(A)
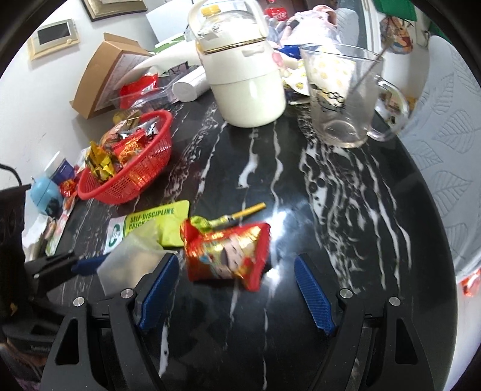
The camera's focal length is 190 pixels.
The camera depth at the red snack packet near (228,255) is 111 mm.
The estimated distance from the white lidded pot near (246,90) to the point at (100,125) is 631 mm.
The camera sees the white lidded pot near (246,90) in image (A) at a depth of 186 mm.
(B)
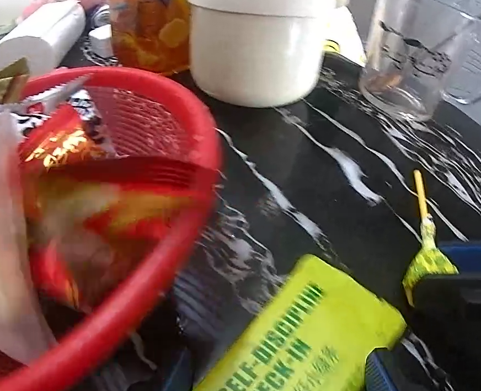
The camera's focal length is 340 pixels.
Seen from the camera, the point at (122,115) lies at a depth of 164 mm.
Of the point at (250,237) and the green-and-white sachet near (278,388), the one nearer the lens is the green-and-white sachet near (278,388).
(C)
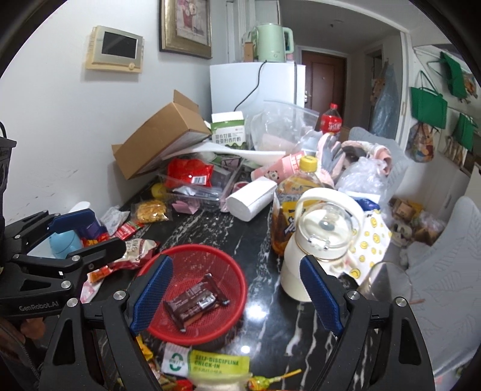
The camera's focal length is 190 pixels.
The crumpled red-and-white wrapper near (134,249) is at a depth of 329 mm.
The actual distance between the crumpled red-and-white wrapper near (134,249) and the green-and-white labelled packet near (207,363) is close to 255 mm.
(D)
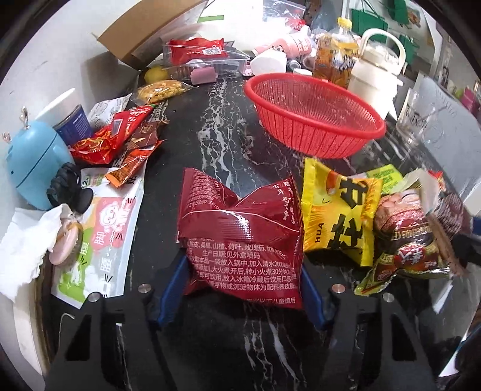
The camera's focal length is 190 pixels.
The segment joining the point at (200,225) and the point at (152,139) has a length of 142 mm.
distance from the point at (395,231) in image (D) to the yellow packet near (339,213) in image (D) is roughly 44 mm
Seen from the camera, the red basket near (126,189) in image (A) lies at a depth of 196 mm.
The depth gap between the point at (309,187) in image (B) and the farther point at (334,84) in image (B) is 102 mm.
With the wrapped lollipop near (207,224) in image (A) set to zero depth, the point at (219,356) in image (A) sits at -49 mm.
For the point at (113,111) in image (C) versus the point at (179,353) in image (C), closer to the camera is the point at (179,353) in image (C).
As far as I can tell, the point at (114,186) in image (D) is 158 mm from the camera.
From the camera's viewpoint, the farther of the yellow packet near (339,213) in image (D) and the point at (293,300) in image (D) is the yellow packet near (339,213) in image (D).
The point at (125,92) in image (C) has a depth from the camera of 443 mm.
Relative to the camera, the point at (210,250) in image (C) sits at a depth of 313 mm.
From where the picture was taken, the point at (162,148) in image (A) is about 210 mm away.
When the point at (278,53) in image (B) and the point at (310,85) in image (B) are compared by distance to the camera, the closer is the point at (278,53) in image (B).
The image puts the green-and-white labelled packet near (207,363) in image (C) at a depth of 191 mm.
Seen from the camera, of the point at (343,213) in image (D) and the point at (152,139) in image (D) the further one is the point at (152,139) in image (D).
